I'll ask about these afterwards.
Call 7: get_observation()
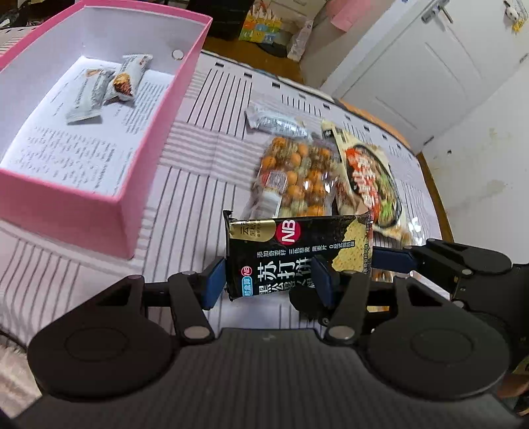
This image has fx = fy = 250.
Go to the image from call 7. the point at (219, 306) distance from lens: 8.0 inches
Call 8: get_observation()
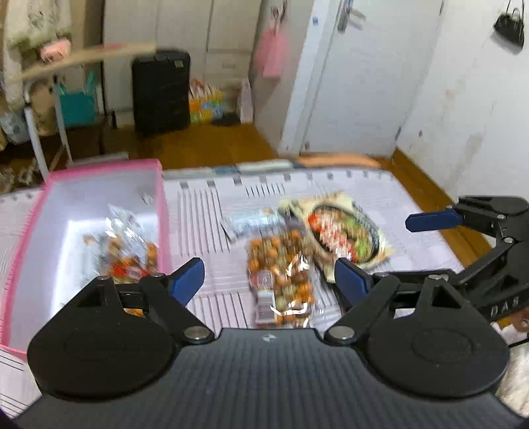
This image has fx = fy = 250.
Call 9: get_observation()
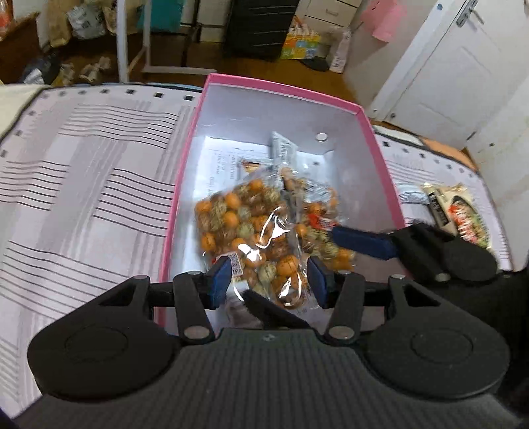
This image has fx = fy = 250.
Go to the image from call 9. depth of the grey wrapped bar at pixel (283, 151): 12.7 inches
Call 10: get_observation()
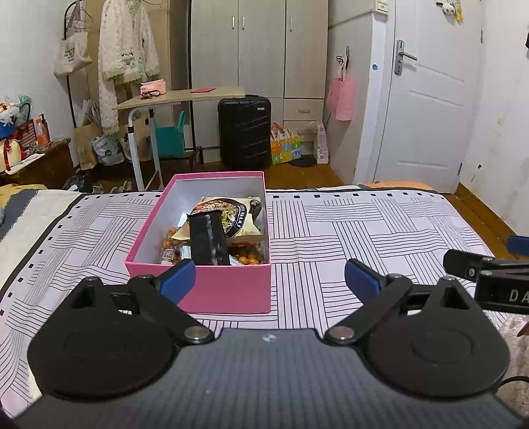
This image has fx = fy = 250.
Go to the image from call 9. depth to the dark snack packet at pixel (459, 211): 13.5 inches
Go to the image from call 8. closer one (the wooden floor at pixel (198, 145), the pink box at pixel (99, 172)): the pink box
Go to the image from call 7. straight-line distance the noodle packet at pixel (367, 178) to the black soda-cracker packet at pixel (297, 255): 8.0 inches
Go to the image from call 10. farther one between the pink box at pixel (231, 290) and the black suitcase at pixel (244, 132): the black suitcase
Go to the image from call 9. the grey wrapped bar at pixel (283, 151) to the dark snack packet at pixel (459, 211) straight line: 13.1 inches
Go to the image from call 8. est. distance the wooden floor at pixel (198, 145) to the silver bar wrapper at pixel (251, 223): 45.1 inches
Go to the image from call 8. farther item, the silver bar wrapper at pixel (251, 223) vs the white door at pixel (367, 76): the white door
